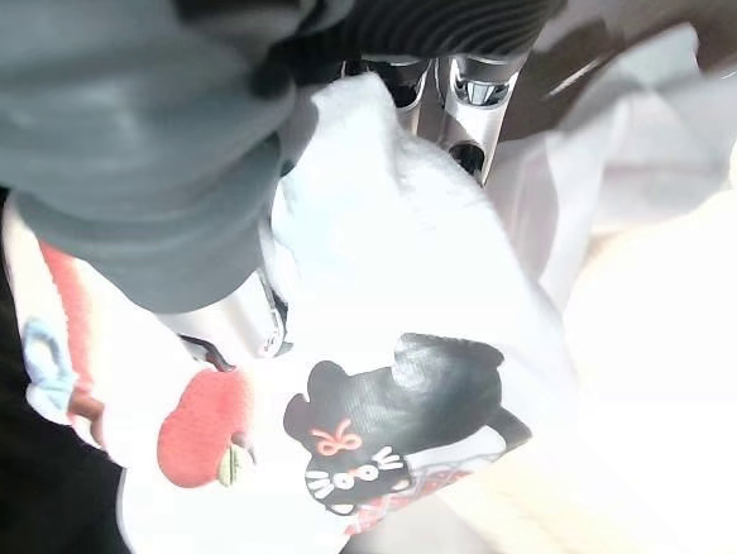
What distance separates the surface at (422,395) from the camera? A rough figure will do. 9 centimetres
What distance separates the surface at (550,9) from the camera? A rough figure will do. 8 centimetres
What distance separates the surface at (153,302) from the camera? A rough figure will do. 7 centimetres
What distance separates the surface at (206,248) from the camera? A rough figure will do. 6 centimetres
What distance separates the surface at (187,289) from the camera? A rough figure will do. 7 centimetres
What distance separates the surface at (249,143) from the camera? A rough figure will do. 6 centimetres
